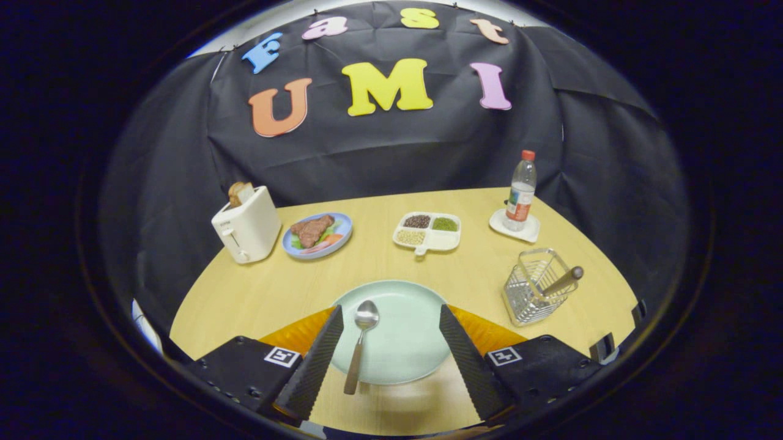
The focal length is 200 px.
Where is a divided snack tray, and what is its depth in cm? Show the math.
Pixel: (438, 240)
Opposite edges: (393, 233), (460, 233)
Size in pixels = 460 - 393 = 67 px
True size ≈ 16.0 cm
Distance from the camera = focal length * true size / size in pixels = 200 * 16.0 / 67 = 47.8 cm
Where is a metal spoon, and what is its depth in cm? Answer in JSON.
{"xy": [368, 316], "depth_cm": 27.1}
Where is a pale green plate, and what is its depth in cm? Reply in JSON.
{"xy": [406, 349], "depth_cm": 22.1}
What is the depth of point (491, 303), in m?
0.28
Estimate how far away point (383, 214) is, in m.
0.59
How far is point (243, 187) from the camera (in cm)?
39.4
